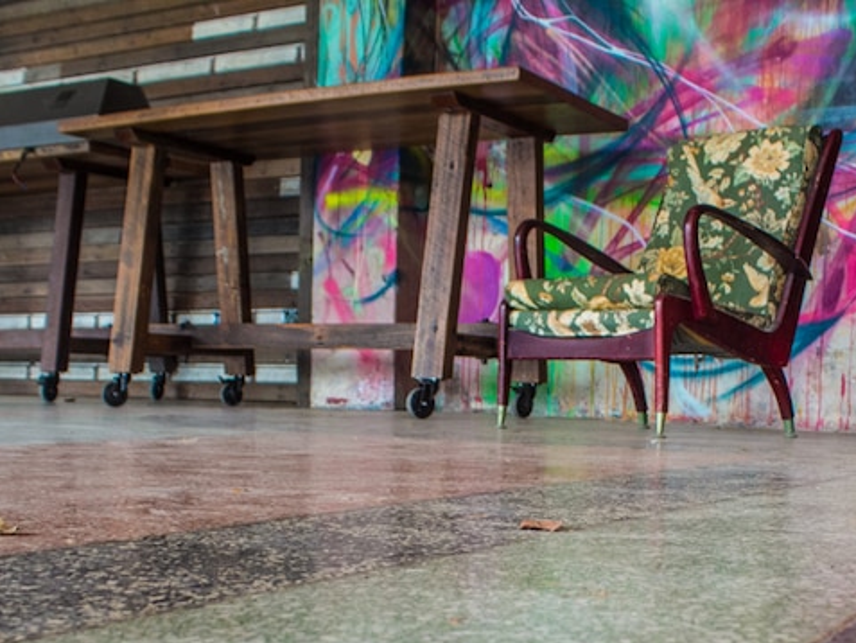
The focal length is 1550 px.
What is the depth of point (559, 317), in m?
3.702
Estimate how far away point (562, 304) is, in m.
3.689
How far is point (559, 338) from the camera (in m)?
3.732
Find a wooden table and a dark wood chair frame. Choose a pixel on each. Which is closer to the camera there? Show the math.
Wooden table: pixel (318, 133), depth ≈ 465.6 cm
Dark wood chair frame: pixel (677, 313), depth ≈ 352.0 cm
Depths: 352.0 < 465.6
Answer: dark wood chair frame
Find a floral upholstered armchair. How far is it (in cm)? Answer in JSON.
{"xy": [684, 272], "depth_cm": 395.7}
